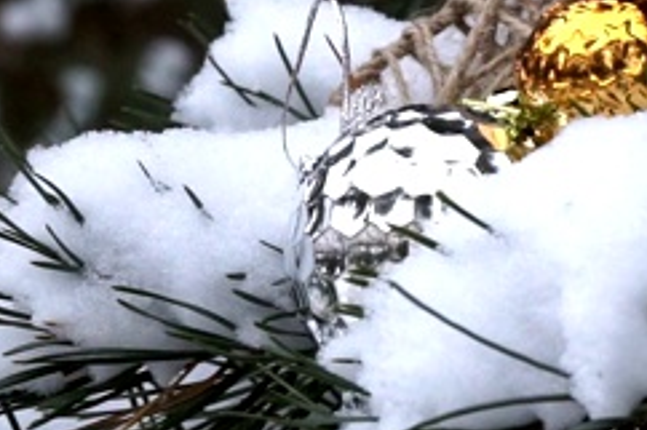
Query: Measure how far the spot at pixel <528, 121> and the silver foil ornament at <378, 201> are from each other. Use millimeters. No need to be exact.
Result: 49mm
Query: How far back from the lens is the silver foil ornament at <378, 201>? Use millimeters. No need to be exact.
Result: 618mm
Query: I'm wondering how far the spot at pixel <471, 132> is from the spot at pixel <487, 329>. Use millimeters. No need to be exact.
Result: 82mm
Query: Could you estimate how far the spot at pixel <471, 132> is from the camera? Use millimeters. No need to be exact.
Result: 635mm
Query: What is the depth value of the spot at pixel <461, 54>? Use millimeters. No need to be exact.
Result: 689mm
